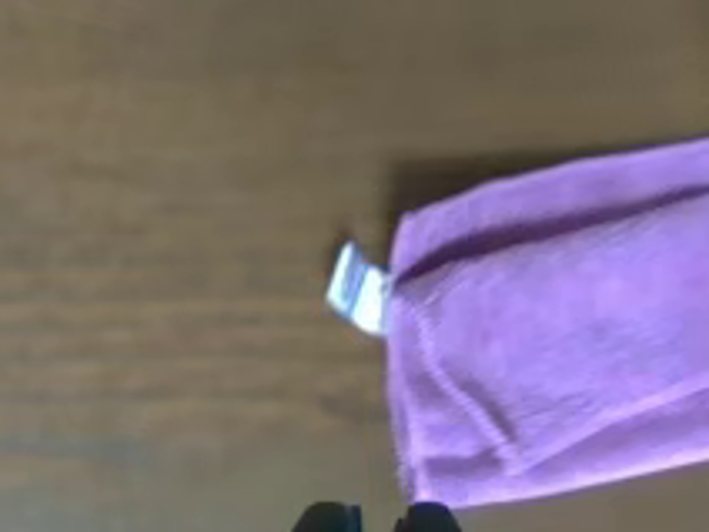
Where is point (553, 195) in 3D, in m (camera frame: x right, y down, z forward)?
(0.078, -0.028, 0.423)

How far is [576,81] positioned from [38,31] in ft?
0.690

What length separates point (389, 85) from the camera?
0.418 meters

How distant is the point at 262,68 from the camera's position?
40.8 cm

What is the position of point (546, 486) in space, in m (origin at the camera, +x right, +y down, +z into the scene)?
(0.071, 0.080, 0.407)

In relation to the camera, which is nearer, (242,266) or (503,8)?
(242,266)

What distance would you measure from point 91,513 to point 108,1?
7.21 inches

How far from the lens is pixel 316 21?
1.361 feet

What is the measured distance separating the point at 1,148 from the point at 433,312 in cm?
16.6

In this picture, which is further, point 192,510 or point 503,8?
point 503,8

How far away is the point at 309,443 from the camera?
15.63 inches

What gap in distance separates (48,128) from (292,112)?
89 millimetres

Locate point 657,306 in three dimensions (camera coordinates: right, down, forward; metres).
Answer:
(0.115, 0.015, 0.414)

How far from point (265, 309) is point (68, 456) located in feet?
0.277

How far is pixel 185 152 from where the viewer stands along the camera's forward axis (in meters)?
0.399

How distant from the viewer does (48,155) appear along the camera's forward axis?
1.274 ft

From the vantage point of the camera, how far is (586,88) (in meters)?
0.436

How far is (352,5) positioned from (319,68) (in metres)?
0.030

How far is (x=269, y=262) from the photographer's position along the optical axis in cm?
40.1

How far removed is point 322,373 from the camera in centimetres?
40.1
